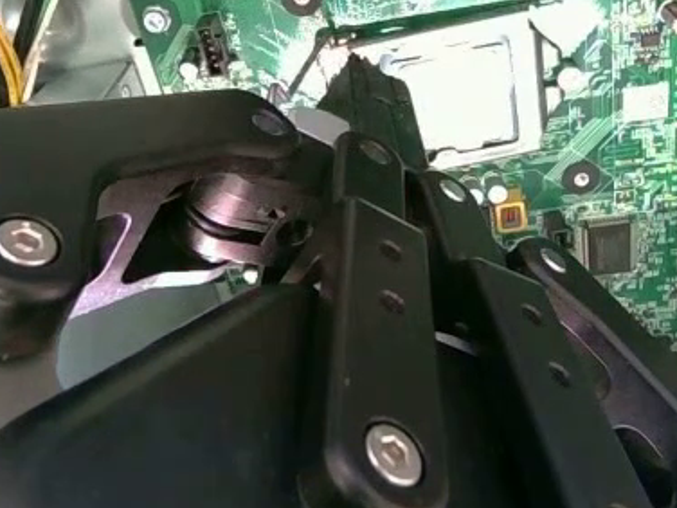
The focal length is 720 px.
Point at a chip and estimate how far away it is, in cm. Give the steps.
Position in the image: (604, 240)
Endpoints: (580, 248), (632, 245)
Apparent span = sqrt((632 - 580)**2 + (248 - 245)**2) = 52 px
Physical span ~ 1.7 cm
Depth = focal length * physical span / apparent span = 720 * 1.7 / 52 = 23.5 cm
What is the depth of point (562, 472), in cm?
7.0
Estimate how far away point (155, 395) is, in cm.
6.6
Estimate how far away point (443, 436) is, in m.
0.07
